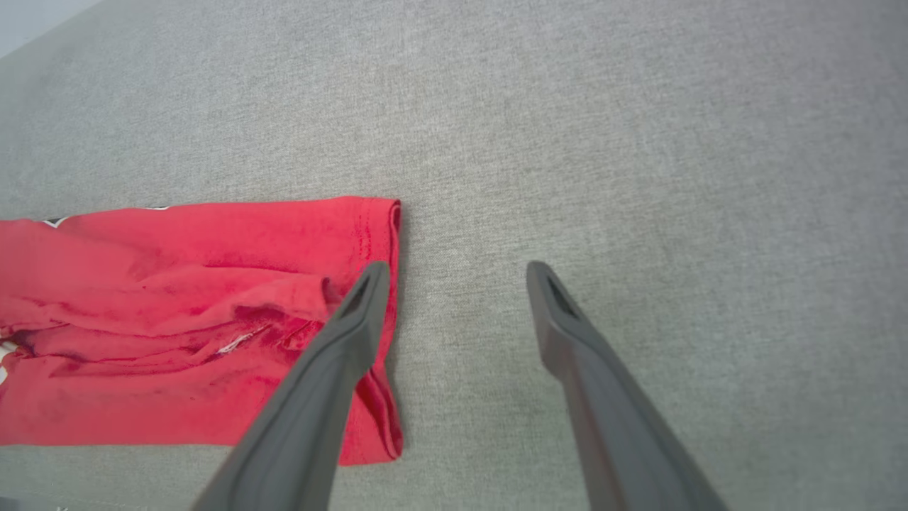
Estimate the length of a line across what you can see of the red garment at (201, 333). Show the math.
Real size: about 13.5 cm
Opposite edges: (201, 204), (201, 443)
Apparent size = 443 - 204 = 239 px
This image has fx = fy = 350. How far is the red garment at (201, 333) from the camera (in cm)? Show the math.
Distance = focal length * real size / apparent size = 350 * 13.5 / 239 = 19.8 cm
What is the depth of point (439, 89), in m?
0.19
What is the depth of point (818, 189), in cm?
14.2
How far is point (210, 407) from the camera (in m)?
0.18
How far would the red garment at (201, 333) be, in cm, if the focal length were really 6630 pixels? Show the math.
Distance = focal length * real size / apparent size = 6630 * 13.5 / 239 = 374.5 cm
